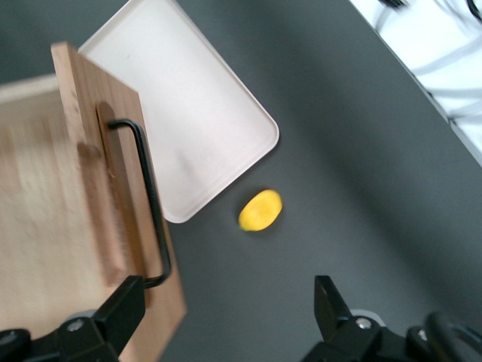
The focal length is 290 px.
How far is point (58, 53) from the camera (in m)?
0.247
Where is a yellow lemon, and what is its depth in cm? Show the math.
Pixel: (261, 210)
Endpoints: (243, 229), (278, 194)
Span in pixels = √((278 - 243)² + (229 - 194)²) = 49 px
Physical span ≈ 8.5 cm
Distance = focal length × physical span / span in pixels = 290 × 8.5 / 49 = 50.3 cm
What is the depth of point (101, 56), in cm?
55.1
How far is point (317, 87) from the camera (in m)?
0.514
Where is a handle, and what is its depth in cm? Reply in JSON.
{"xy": [117, 124], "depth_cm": 28.2}
